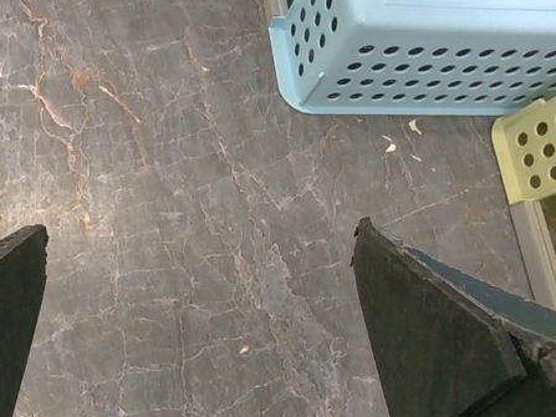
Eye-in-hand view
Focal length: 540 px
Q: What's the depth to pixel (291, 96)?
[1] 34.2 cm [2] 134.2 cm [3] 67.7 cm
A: [1] 34.2 cm
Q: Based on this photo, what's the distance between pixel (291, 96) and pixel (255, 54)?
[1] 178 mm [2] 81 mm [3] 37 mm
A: [3] 37 mm
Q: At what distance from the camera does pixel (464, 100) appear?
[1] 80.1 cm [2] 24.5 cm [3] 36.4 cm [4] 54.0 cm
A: [3] 36.4 cm
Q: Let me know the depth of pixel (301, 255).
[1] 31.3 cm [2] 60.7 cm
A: [1] 31.3 cm
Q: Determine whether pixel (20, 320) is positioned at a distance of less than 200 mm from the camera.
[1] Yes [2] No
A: [1] Yes
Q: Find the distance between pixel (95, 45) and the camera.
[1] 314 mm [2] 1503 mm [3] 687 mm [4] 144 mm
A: [1] 314 mm
